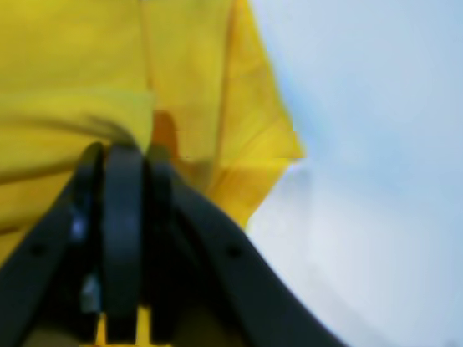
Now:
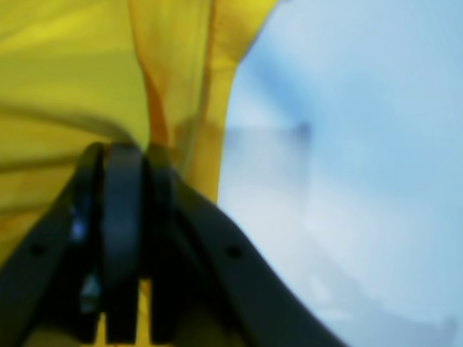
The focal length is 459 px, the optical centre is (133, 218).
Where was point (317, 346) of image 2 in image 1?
on the gripper
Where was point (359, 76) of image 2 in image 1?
[354, 226]
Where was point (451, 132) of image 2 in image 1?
[434, 275]
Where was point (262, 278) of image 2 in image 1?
on the gripper
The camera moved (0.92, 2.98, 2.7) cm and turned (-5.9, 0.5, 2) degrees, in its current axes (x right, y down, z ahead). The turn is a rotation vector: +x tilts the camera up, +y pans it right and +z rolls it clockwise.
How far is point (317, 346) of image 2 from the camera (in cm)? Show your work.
Match in image 1: it moves with the camera, so can't triangulate
Depth: about 6.5 cm
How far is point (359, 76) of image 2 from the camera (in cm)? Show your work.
Match in image 1: (354, 226)
Lens distortion: small
Without the rotation = (354, 226) rotated by (5.9, -0.5, -2) degrees = (349, 171)
Disparity in y = 171 - 76 = 95 px
Pixels from centre = 171 - 218 = -47 px
Depth = (focal length * move down - pixels from centre * move ahead) / disparity = (459 * 2.98 - (-47) * 2.7) / 95 = (1367.82 - (-126.9)) / 95 = 1494.72 / 95 = 15.7 cm
